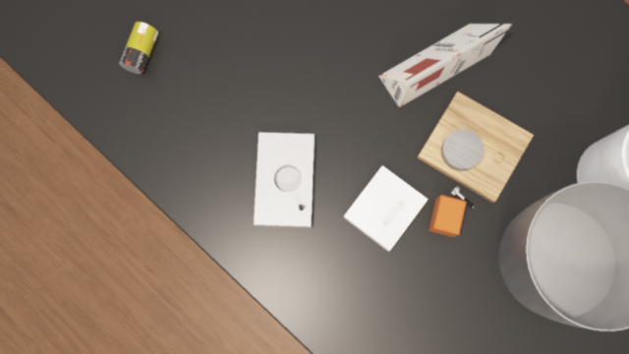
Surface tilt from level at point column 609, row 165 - 90°
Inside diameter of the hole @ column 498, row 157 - 1.2 centimetres
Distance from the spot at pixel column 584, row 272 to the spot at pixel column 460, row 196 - 14.6 centimetres
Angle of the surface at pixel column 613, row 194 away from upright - 1°
